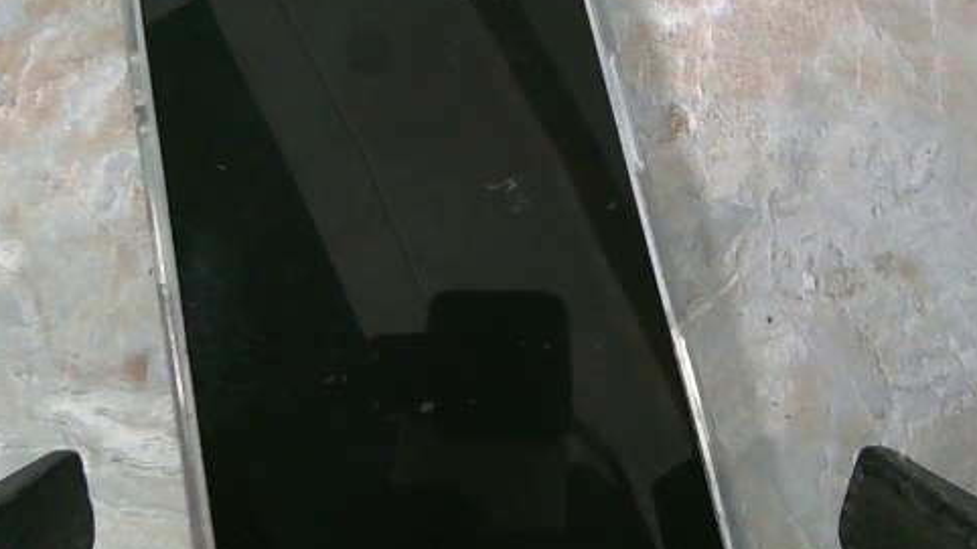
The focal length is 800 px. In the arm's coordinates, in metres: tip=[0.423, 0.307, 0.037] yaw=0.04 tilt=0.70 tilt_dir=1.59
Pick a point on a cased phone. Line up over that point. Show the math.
Cased phone: pixel (404, 284)
Where the gripper would land: (466, 481)
Gap right in the picture: about -0.009 m
Gap up in the picture: about 0.027 m
Picture right, in the arm's axes = (cos(yaw), sin(yaw)) = (cos(0.04), sin(0.04)) = (0.999, 0.040)
Picture up, in the arm's axes = (-sin(yaw), cos(yaw)) = (-0.040, 0.999)
Move = gap right * picture right + gap up * picture up = -0.009 * (0.999, 0.040) + 0.027 * (-0.040, 0.999) = (-0.010, 0.027) m
Target = tip + move = (0.423, 0.307) + (-0.010, 0.027) = (0.413, 0.334) m
Distance to move = sqrt((-0.010)^2 + 0.027^2) = 0.029 m
Lined up before moving (within 0.02 m)? 0.029 >= 0.02, so no
